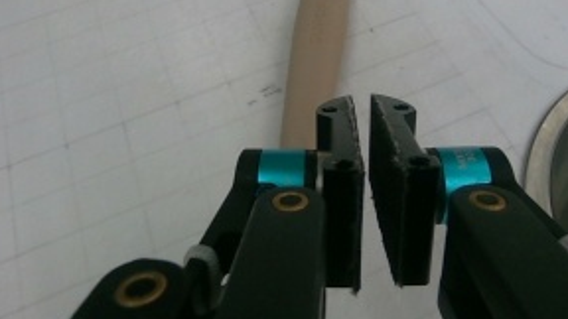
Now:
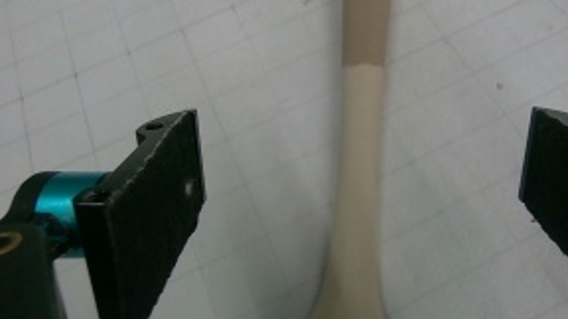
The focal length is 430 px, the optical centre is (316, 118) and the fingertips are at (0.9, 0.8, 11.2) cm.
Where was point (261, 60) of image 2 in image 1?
[199, 164]
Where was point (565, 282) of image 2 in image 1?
out of view
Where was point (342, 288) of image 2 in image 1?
out of view
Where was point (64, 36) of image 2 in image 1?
[2, 120]
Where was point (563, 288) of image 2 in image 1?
out of view
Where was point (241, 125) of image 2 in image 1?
[169, 238]
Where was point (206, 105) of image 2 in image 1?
[138, 211]
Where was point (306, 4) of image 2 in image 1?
[250, 105]
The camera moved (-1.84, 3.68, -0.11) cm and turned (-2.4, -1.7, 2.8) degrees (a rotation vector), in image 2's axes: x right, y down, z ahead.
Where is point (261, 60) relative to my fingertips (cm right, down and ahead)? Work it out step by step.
Same point in image 1: (199, 164)
Lens distortion: small
Corrected for the turn = (199, 164) rotated by (2.4, 1.7, -2.8) degrees = (215, 151)
Shift in y = 151 - 60 = 91 px
Pixels from centre = 151 - 118 = 33 px
Depth = (focal length × move down - pixels from centre × move ahead) / shift = (430 × 3.68 - 33 × (-0.11)) / 91 = (1582.4 - (-3.63)) / 91 = 1586.03 / 91 = 17.4 cm
Right of the camera = (x - centre x) × depth / focal length = (261 - 316) × 17.4 / 430 = -2.2 cm
Down from the camera = (y - centre y) × depth / focal length = (60 - 118) × 17.4 / 430 = -2.3 cm
From the fingertips = (right, down, depth) - fingertips = (-2.2, -2.3, 17.4) - (0.9, 0.8, 11.2) = (-3.1, -3.1, 6.2) cm
If I closed now, would that point be between the fingertips? no
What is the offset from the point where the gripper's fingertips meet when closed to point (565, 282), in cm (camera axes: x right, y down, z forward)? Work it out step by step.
Same point in image 1: out of view, so can't triangulate
Estimated depth ≈ 12.4 cm
Right of the camera = (x - centre x) × depth / focal length = (565 - 316) × 12.4 / 430 = 7.2 cm
Down from the camera = (y - centre y) × depth / focal length = (282 - 118) × 12.4 / 430 = 4.7 cm
From the fingertips = (right, down, depth) - fingertips = (7.2, 4.7, 12.4) - (0.9, 0.8, 11.2) = (6.3, 3.9, 1.2) cm
If I closed now, would that point be between the fingertips? no
